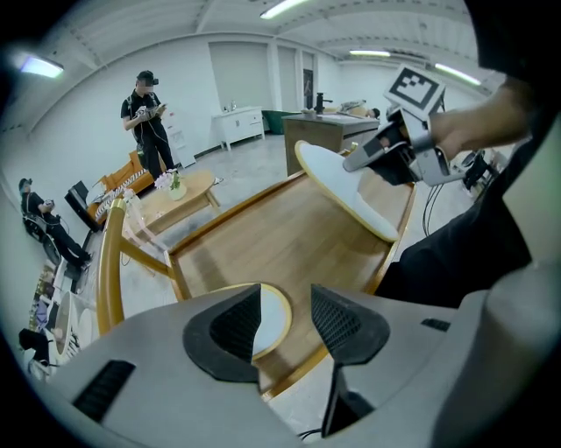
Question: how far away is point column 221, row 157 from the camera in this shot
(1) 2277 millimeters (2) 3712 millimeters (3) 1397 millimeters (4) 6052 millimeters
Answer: (1) 2277 millimeters

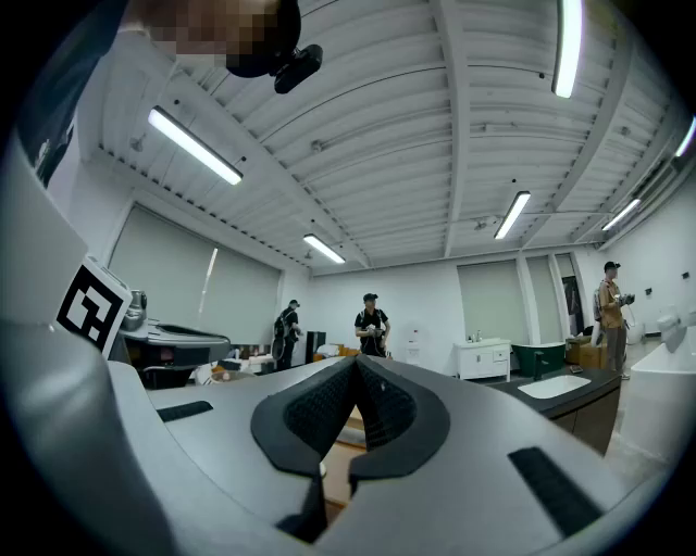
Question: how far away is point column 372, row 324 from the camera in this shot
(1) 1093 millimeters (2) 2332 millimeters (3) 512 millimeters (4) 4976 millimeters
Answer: (2) 2332 millimeters

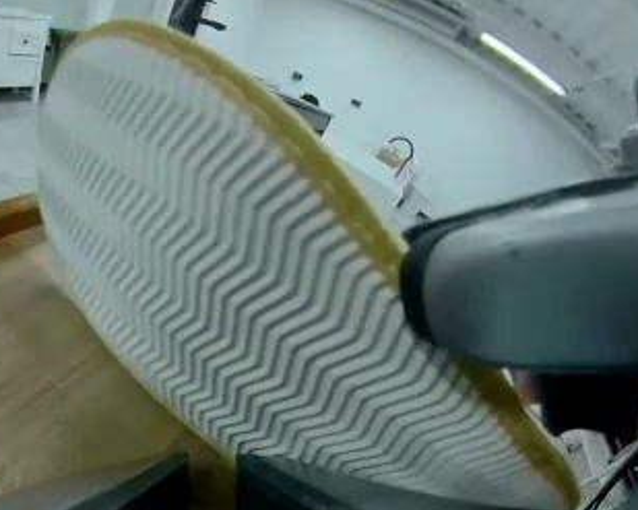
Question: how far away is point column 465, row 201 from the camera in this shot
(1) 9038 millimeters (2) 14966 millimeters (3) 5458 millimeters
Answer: (3) 5458 millimeters

